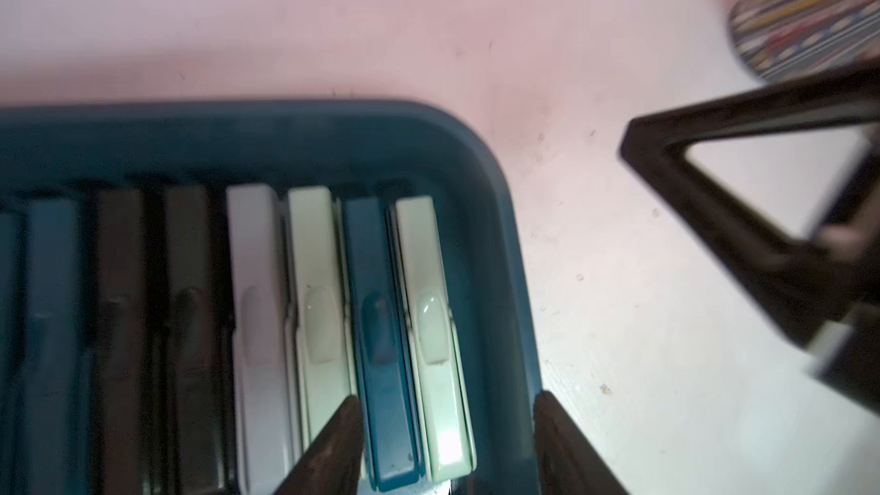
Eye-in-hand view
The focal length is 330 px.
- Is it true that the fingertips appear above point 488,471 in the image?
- yes
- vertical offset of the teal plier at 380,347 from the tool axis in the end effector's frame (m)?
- 0.038 metres down
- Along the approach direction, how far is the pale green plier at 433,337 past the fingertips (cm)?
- ~6.8 centimetres
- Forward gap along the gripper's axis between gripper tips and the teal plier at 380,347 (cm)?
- ~6.2 centimetres
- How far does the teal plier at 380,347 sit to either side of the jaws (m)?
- 0.032 metres to the left
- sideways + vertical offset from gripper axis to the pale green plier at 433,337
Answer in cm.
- 0.5 centimetres to the left and 3.7 centimetres down
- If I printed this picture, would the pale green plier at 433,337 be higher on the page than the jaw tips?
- yes
